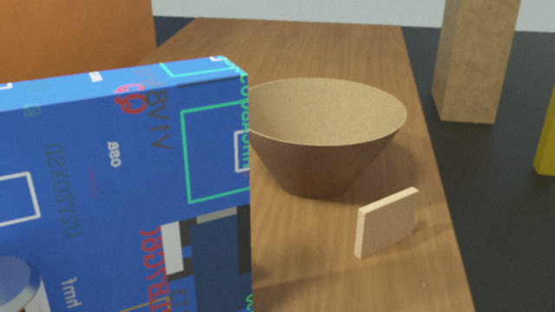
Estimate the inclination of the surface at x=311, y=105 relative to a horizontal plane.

Approx. 61 degrees

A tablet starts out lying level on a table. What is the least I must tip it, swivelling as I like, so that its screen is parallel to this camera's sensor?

Approx. 62 degrees

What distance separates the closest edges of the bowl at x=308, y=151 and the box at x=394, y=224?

Approx. 5.1 cm

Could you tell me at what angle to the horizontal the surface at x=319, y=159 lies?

Approx. 62 degrees

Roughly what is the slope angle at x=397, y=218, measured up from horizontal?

Approx. 90 degrees

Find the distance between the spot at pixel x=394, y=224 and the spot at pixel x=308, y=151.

Approx. 10.8 cm

